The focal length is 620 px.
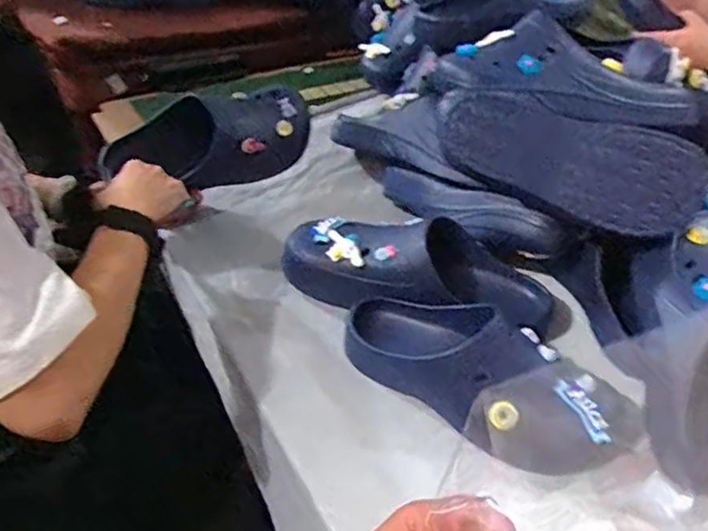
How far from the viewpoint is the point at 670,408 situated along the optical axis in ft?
2.01

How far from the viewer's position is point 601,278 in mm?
695

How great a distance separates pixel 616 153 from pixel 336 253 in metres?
0.31

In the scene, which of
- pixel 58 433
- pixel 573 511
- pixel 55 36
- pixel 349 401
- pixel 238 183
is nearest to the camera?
pixel 58 433

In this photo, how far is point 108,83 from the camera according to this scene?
3.414ft

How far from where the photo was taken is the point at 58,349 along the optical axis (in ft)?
1.46

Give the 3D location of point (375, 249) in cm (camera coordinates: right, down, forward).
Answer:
(2.3, -1.8, 68.4)

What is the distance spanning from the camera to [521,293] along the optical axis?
69.9cm

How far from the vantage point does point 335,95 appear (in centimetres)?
111.1

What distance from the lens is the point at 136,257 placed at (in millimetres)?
547

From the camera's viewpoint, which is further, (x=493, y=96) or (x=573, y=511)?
(x=493, y=96)

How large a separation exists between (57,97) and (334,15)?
540 millimetres

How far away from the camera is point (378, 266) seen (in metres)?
0.68

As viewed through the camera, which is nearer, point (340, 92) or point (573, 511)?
point (573, 511)

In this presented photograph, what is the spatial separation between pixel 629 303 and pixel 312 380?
1.144 ft

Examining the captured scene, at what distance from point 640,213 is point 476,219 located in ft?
0.57

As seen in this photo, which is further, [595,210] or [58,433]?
[595,210]

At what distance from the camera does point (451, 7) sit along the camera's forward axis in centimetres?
94.3

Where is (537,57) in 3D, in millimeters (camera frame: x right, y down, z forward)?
(238, -269, 805)

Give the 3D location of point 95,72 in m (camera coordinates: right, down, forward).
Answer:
(-0.431, -0.321, 1.019)

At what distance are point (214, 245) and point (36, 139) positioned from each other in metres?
0.46

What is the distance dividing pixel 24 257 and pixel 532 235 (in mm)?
522

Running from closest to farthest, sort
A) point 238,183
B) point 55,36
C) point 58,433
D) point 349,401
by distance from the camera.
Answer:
point 58,433 → point 349,401 → point 238,183 → point 55,36
